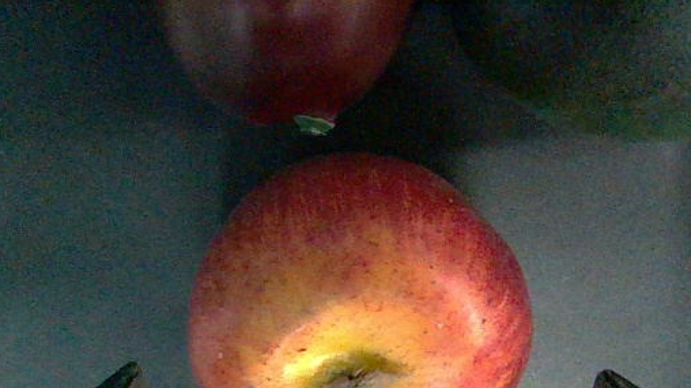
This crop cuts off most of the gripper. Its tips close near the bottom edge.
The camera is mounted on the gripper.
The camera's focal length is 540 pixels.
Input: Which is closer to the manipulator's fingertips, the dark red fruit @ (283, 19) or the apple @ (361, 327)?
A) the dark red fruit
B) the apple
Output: B
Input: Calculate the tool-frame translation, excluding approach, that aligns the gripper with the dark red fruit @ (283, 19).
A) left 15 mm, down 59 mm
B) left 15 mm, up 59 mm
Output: B
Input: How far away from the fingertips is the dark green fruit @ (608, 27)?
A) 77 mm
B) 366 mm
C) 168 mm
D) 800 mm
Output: A
